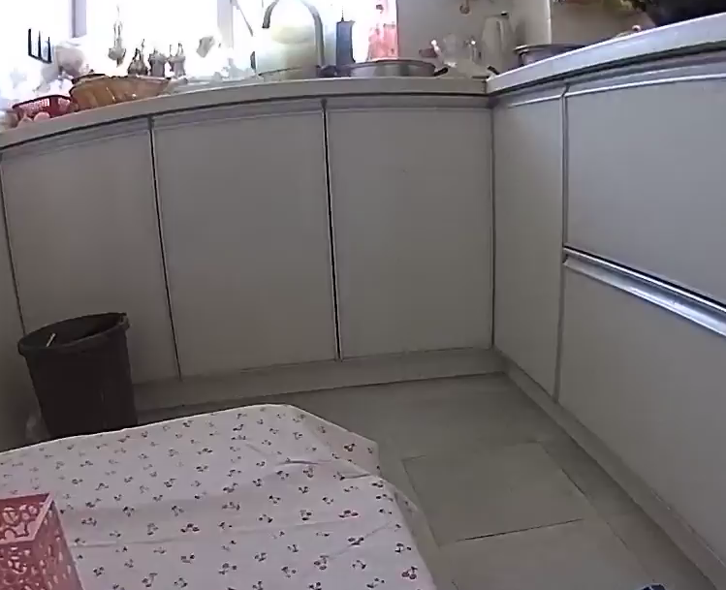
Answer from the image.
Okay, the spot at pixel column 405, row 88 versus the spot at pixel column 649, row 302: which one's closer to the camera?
the spot at pixel column 649, row 302

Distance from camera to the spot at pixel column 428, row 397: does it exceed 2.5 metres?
nope

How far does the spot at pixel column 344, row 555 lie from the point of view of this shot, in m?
around 0.47 metres

